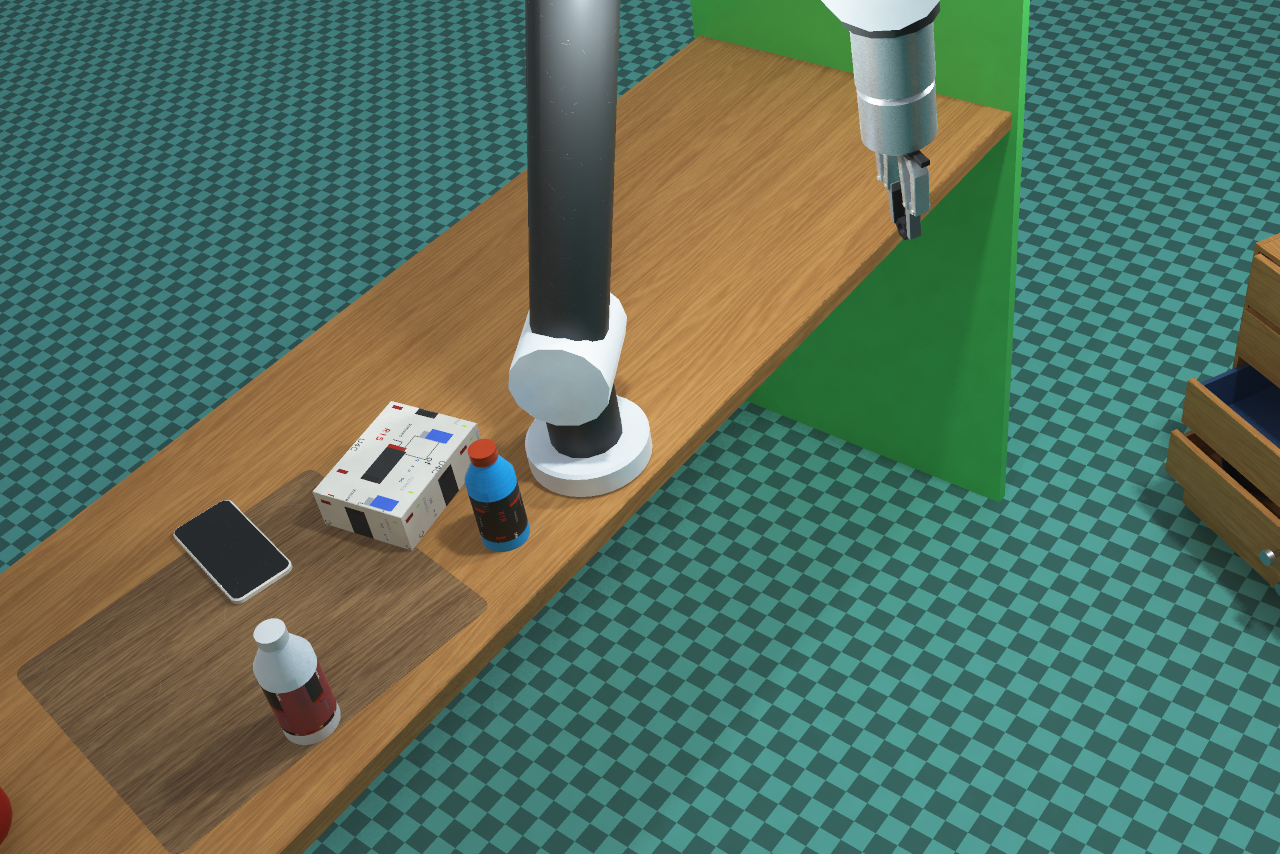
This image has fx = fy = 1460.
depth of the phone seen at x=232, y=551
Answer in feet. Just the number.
5.4
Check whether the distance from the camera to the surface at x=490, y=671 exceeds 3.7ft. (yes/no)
yes
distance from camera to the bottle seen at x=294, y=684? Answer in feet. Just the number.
4.5
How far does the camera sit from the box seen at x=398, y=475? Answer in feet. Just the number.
5.3
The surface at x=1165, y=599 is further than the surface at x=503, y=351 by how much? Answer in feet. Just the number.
1.9
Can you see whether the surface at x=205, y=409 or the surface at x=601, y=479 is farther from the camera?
surface at x=205, y=409
